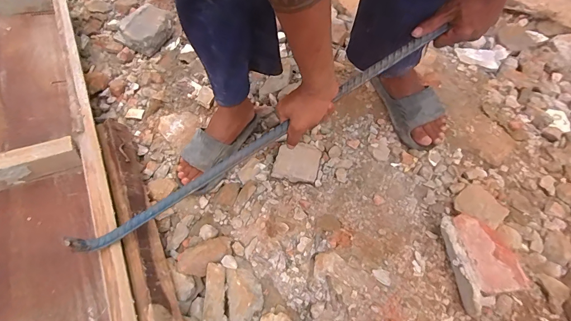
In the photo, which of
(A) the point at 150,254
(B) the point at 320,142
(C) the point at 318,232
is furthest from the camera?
(B) the point at 320,142

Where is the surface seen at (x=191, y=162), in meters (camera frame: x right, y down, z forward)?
(-0.194, 0.003, 0.650)

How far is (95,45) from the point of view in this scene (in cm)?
90.3

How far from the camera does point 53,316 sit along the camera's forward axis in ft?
1.621

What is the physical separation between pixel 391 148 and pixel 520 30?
2.274ft

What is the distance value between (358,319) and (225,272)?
227 millimetres

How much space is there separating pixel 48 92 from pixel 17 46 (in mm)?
208

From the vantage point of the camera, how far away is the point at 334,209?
2.114 feet

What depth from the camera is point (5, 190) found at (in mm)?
590

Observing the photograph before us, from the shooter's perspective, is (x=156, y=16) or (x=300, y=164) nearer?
(x=300, y=164)

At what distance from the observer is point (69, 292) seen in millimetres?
515

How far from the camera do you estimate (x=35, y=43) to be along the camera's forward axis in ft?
2.600

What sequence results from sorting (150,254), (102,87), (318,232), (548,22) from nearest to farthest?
(150,254) → (318,232) → (102,87) → (548,22)

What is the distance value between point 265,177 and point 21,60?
0.697m

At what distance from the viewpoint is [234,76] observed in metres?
0.584

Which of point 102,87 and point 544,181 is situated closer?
point 544,181

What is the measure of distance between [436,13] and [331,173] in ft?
1.128

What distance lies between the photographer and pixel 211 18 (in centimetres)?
47.0

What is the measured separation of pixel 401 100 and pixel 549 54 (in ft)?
1.774

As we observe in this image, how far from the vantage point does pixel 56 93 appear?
717 millimetres

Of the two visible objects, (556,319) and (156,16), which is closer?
(556,319)

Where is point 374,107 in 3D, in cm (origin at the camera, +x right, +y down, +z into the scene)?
(21.3, -13.0, 80.2)

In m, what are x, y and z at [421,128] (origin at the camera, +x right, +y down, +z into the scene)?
(0.295, -0.072, 0.737)
